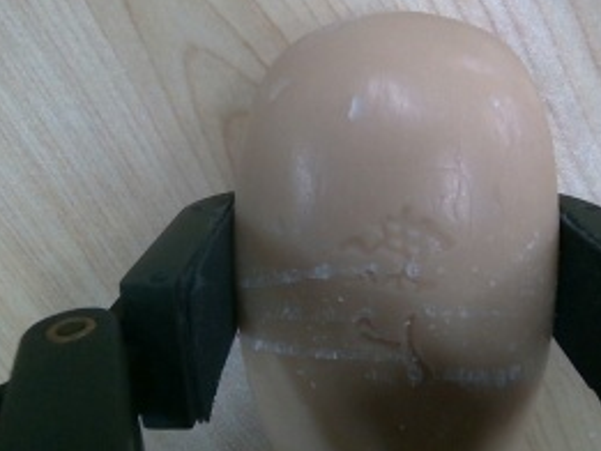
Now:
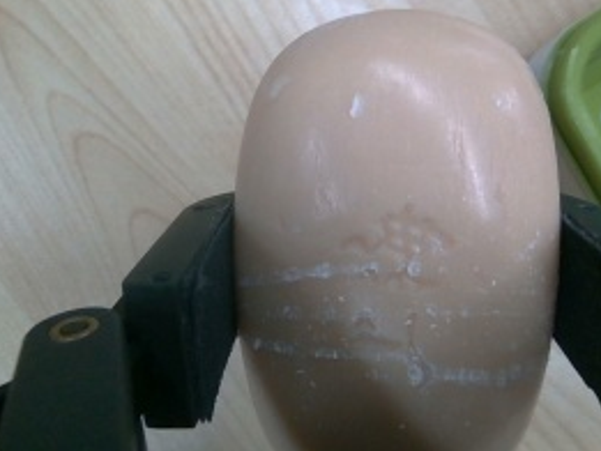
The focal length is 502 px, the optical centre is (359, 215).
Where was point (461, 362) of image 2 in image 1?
moved
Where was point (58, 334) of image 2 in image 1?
on the gripper
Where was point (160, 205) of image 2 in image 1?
hidden
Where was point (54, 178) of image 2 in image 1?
[196, 179]
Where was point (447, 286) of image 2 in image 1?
moved
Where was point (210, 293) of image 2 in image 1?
on the gripper
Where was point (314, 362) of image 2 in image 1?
moved
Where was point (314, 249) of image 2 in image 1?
moved
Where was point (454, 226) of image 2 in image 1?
moved
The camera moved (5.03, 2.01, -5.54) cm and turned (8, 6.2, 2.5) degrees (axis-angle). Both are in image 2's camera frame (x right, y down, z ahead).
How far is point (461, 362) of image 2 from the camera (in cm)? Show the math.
In image 1: it moved, so can't triangulate
Depth ~ 8.0 cm
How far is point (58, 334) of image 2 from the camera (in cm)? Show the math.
In image 1: it moves with the camera, so can't triangulate
Depth ~ 6.5 cm
